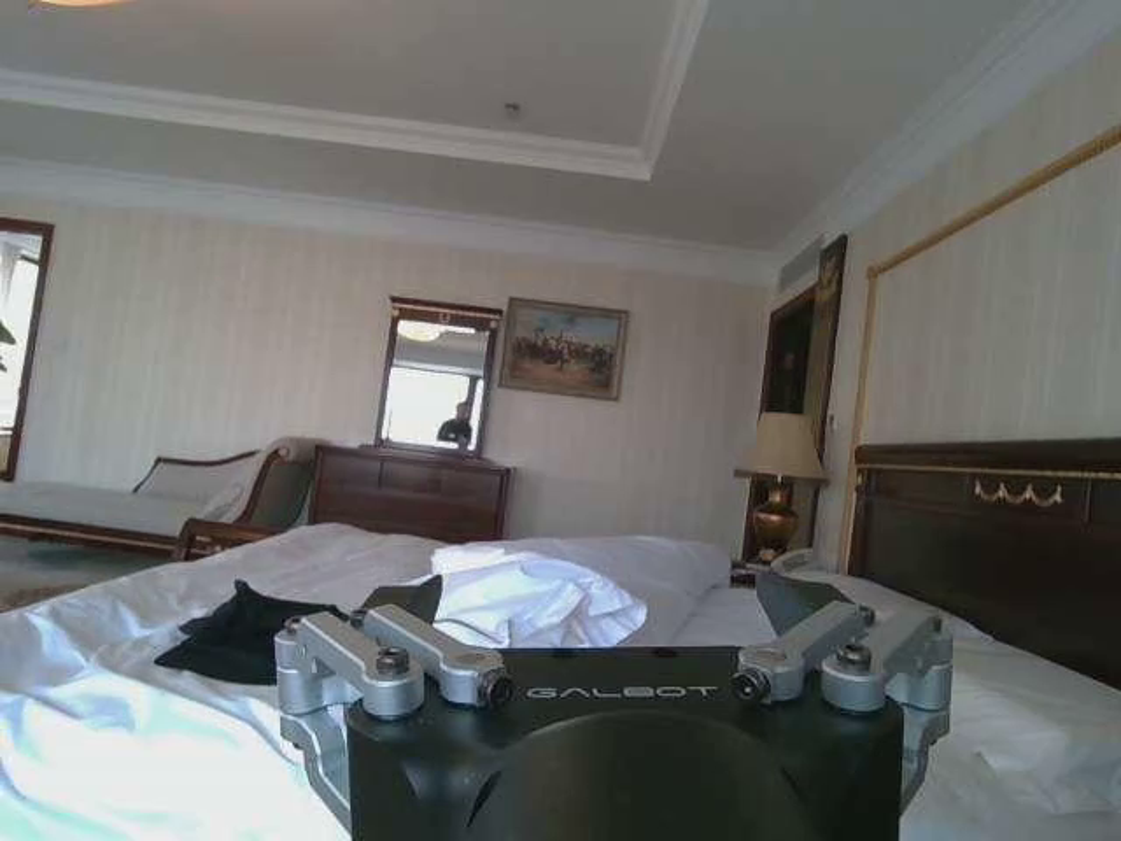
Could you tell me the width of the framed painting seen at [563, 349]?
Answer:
0.75 m
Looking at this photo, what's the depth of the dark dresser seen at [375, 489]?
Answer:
3.98 m
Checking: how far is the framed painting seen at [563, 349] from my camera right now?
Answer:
4.45 m
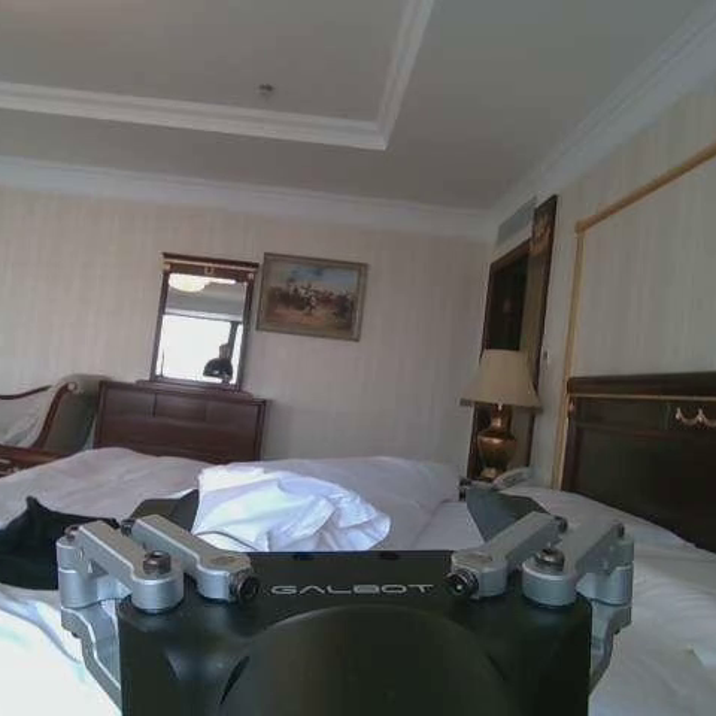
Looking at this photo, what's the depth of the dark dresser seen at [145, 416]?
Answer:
3.95 m
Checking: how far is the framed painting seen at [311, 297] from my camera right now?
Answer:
4.41 m
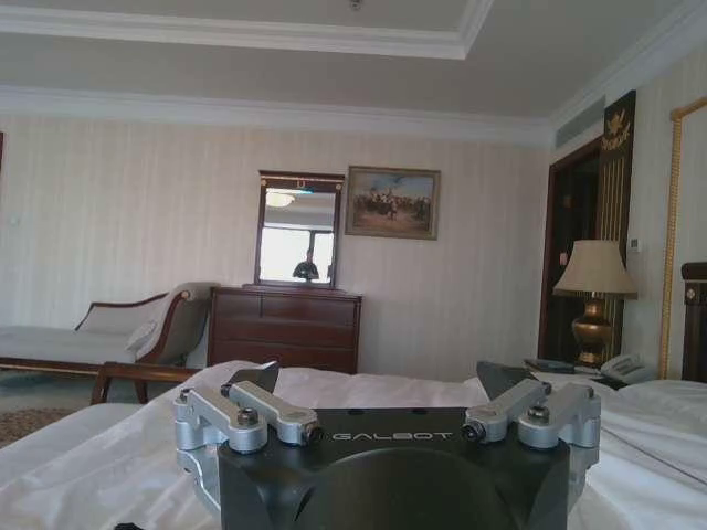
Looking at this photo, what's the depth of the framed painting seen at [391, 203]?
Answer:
3.69 m
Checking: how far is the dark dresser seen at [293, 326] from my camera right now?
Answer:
3.24 m
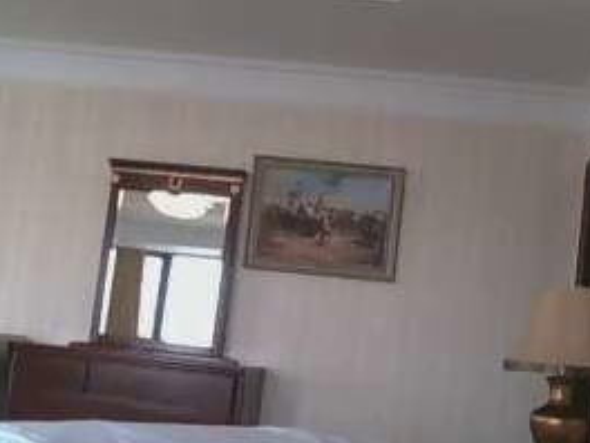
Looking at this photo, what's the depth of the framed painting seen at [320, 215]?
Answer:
4.49 m
